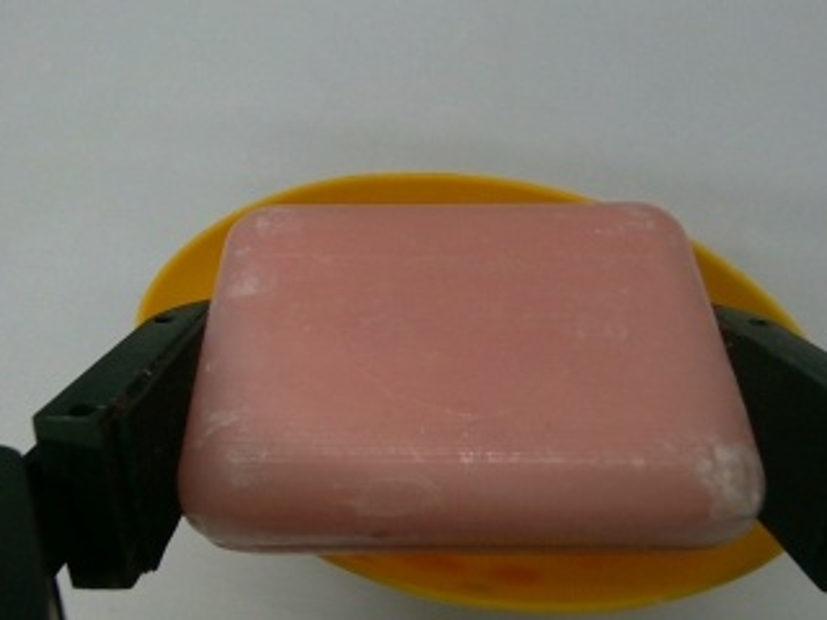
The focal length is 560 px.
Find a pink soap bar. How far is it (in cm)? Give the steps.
Location: (469, 393)
Endpoints: (197, 377), (732, 377)
Span in pixels = 732 - 197 = 535 px
Physical span ≈ 7.2 cm
Depth = focal length * physical span / span in pixels = 560 * 7.2 / 535 = 7.5 cm
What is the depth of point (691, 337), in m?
0.076
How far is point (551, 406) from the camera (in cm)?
7.1
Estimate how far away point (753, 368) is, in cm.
8.0
